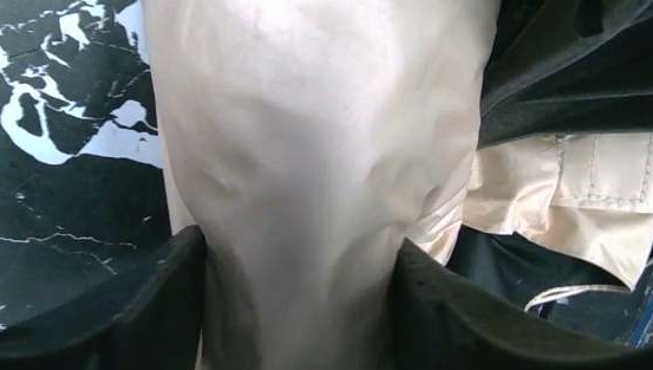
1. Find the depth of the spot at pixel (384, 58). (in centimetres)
Somewhere near 9.6 centimetres.
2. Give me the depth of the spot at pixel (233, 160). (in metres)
That's 0.102 metres.
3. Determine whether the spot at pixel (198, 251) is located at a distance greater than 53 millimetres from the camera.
Yes.
